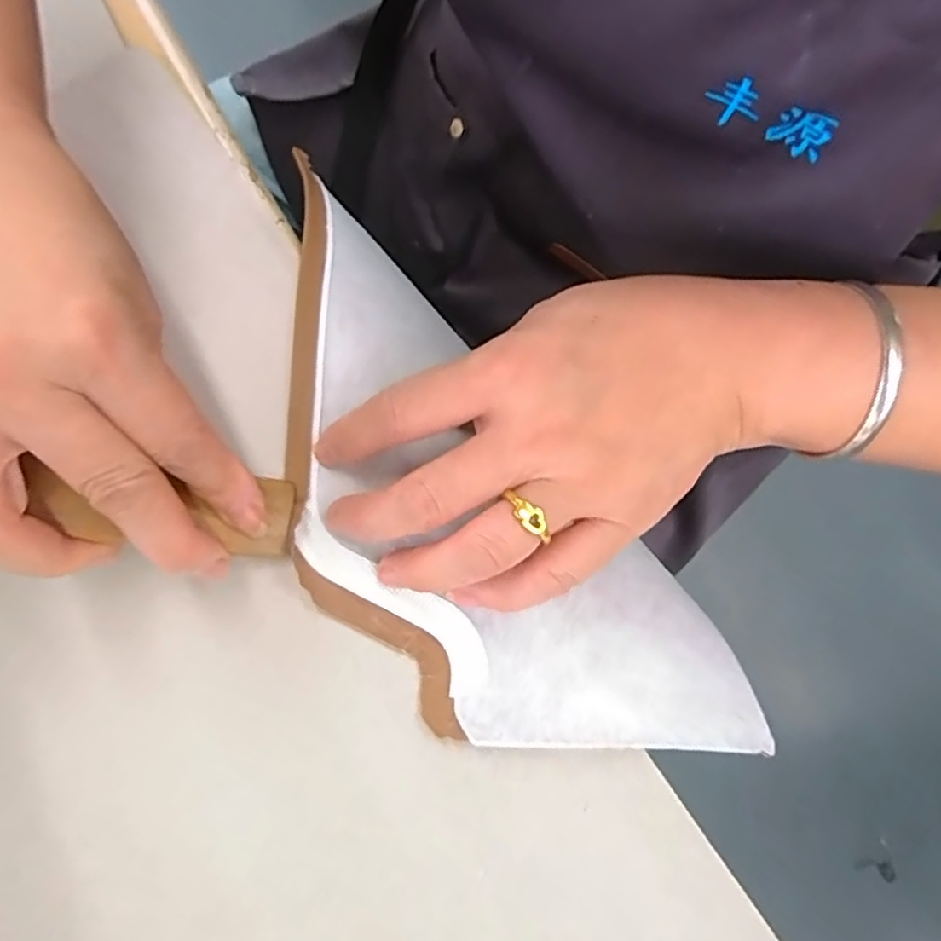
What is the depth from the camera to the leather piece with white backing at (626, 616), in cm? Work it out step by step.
Edges: (305, 214), (773, 752)
Real size parallel to the image plane ≈ 27.3 cm
Size in the image = √((773 − 305)² + (752 − 214)²) = 713 px
Focal length ≈ 650 px
Distance = focal length × real size ÷ size in the image = 650 × 27.3 ÷ 713 = 24.9 cm
